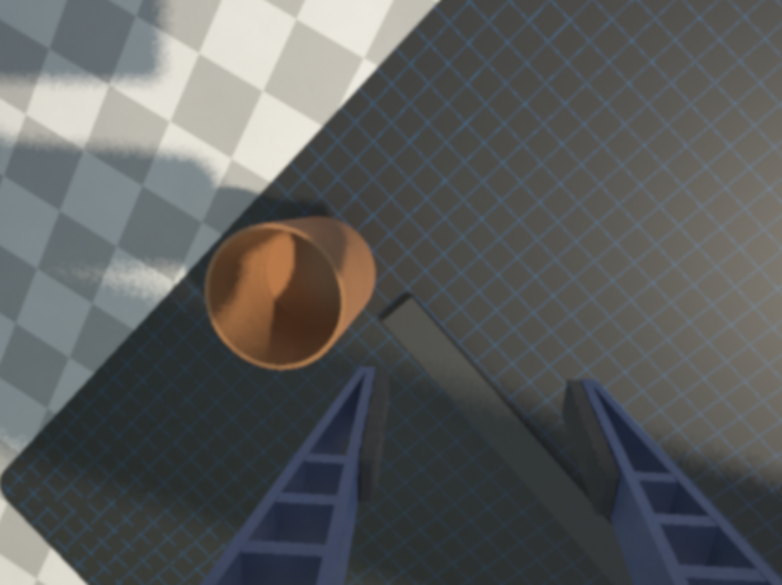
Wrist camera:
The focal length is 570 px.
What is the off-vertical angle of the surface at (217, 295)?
4 degrees

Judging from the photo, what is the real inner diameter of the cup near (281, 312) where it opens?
4.4 cm

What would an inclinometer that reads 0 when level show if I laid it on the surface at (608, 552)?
0 degrees

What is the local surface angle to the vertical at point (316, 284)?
90 degrees

